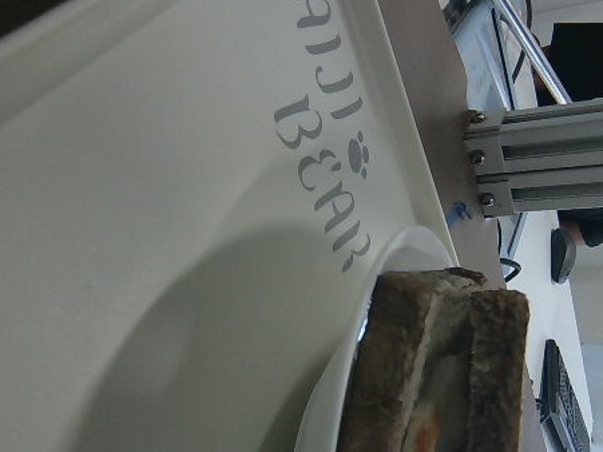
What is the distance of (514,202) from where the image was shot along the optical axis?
409 mm

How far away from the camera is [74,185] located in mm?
153

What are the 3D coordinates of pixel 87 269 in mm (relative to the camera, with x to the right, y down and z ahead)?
(-51, 11, 154)

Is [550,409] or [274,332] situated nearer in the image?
[274,332]

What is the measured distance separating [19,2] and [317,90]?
0.126 metres

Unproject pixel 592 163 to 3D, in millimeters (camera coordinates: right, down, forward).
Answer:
(177, -38, 368)

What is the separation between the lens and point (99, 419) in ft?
0.503

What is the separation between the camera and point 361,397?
18.5cm

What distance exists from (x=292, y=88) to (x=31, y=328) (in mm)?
133

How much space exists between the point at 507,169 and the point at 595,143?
0.180 ft

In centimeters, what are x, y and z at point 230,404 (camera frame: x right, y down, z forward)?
(-2.2, 5.6, 19.5)

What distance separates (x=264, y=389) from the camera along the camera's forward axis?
209 millimetres

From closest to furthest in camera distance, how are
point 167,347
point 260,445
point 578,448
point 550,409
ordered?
1. point 167,347
2. point 260,445
3. point 550,409
4. point 578,448

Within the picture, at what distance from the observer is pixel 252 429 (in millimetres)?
203

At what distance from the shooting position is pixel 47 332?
0.470 feet

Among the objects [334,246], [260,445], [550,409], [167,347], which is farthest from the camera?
[550,409]

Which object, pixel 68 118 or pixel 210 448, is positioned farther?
pixel 210 448

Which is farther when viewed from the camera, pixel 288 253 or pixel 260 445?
pixel 288 253

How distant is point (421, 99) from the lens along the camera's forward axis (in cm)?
34.4

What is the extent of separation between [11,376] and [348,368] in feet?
0.310

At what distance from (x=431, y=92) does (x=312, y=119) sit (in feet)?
0.443

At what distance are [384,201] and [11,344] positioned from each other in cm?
19.5

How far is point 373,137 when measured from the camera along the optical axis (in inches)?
11.49
